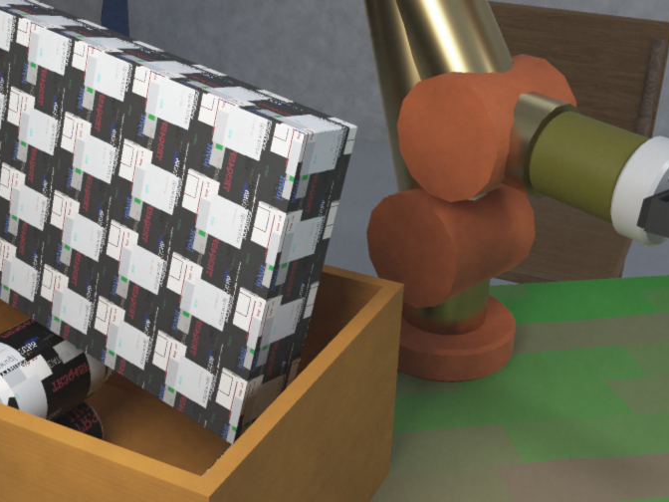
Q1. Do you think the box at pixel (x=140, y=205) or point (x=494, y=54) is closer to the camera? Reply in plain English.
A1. Of point (x=494, y=54) and the box at pixel (x=140, y=205), the one nearer the lens is the box at pixel (x=140, y=205).

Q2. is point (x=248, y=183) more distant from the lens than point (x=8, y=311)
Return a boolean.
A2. false

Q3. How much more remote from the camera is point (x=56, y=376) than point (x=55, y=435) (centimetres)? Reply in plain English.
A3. Seen from the camera, point (x=56, y=376) lies further off than point (x=55, y=435) by about 15.6 centimeters.

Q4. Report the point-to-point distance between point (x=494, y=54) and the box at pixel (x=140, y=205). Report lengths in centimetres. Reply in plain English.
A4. The segment joining point (x=494, y=54) and the box at pixel (x=140, y=205) has a length of 34.4 centimeters.

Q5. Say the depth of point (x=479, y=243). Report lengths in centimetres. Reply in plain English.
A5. The photo places point (x=479, y=243) at a depth of 83.5 centimeters.

